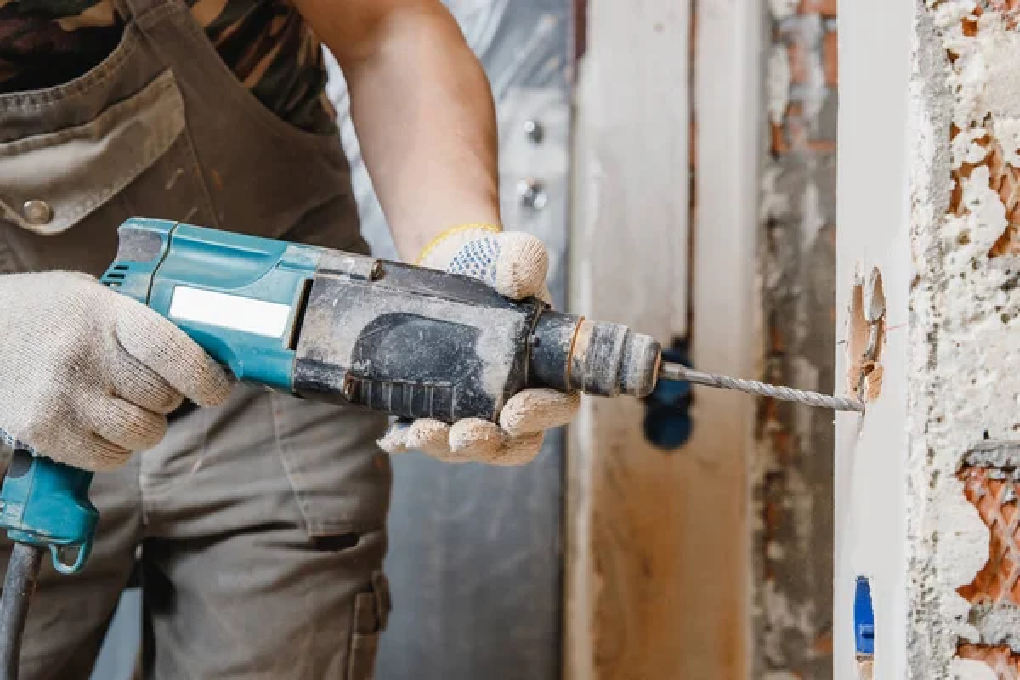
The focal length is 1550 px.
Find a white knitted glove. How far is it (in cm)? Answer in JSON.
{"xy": [522, 408], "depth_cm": 97.6}
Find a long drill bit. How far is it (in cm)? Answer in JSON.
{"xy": [759, 388], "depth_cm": 96.6}
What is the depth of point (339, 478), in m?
1.25
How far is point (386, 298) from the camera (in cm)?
101.0
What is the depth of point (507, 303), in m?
0.99
